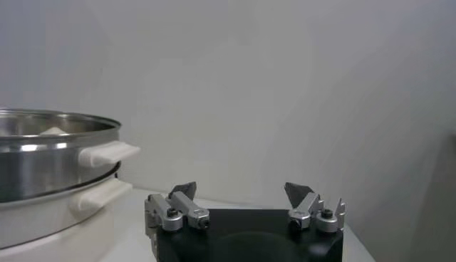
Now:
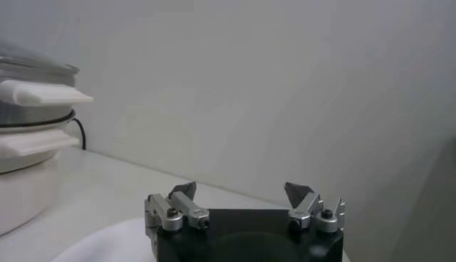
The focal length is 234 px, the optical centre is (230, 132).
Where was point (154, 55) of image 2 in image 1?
[170, 93]
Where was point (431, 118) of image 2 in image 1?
[424, 117]
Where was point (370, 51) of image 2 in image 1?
[361, 66]
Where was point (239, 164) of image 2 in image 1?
[259, 180]
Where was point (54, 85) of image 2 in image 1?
[111, 144]
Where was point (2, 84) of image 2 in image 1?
[81, 153]
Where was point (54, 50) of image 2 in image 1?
[80, 100]
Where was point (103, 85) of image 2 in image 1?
[127, 125]
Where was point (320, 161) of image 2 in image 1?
[332, 168]
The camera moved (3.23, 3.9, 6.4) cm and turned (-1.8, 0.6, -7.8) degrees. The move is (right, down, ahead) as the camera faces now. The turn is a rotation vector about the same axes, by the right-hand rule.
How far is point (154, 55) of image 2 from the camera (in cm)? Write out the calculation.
Same point in image 1: (170, 93)
Lens distortion: small
Without the rotation = (170, 93) rotated by (1.8, -0.6, 7.8) degrees = (173, 77)
Shift in y = 77 - 55 = 22 px
Pixels from centre = 77 - 132 = -55 px
Depth = (focal length · move down - pixels from centre · move ahead) / shift = (234 · 3.9 - (-55) · 6.4) / 22 = (912.6 - (-352)) / 22 = 1264.6 / 22 = 57.5 cm
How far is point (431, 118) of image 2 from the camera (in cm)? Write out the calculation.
Same point in image 1: (424, 117)
Lens distortion: small
Without the rotation = (424, 117) rotated by (1.8, -0.6, 7.8) degrees = (421, 136)
Shift in y = 136 - 118 = 18 px
Pixels from centre = 136 - 132 = 4 px
Depth = (focal length · move down - pixels from centre · move ahead) / shift = (234 · 3.9 - 4 · 6.4) / 18 = (912.6 - 25.6) / 18 = 887 / 18 = 49.3 cm
